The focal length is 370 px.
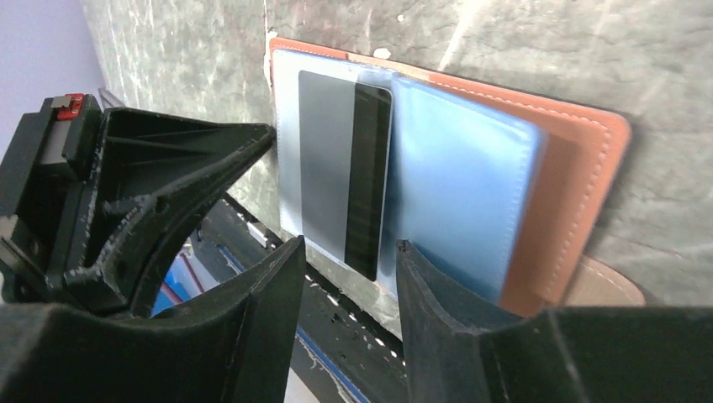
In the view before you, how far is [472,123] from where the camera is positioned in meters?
0.105

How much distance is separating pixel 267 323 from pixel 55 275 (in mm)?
86

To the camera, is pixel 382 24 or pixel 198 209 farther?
pixel 198 209

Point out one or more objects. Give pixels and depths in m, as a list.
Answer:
- grey card [324, 168]: 0.164 m

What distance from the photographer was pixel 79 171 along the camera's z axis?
5.72 inches

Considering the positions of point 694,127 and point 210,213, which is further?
point 210,213

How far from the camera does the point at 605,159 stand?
9.3 centimetres

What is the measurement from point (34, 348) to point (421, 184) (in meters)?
0.110

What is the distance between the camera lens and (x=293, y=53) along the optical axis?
0.155m

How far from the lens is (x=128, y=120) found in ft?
0.592

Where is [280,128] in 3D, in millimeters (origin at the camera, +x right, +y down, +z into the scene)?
(-41, -35, 182)

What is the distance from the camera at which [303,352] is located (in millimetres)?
274

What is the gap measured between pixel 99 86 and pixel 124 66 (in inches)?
8.41

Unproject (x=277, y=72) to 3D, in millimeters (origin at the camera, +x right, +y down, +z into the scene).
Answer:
(-39, -58, 167)

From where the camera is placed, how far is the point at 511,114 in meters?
0.107

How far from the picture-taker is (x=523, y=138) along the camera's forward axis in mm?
96

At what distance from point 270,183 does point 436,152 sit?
0.149 meters
